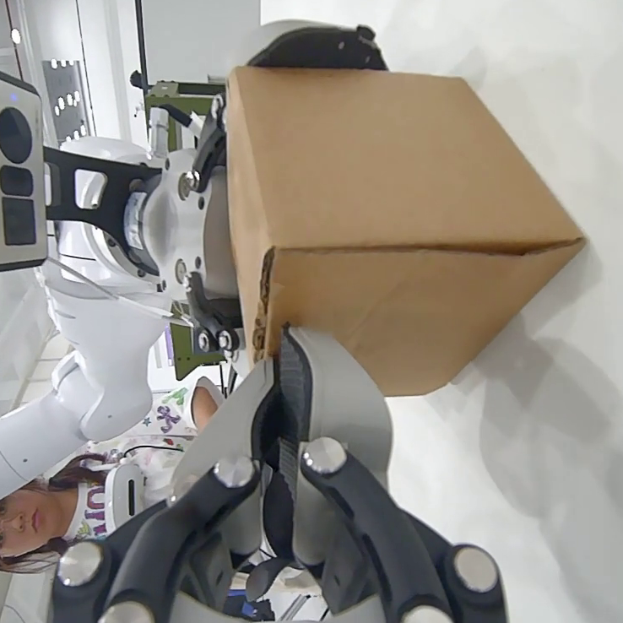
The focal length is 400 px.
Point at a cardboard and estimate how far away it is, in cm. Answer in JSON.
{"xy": [391, 219], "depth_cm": 9.3}
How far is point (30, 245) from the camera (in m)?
0.15
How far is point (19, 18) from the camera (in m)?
4.80
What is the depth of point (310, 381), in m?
0.10
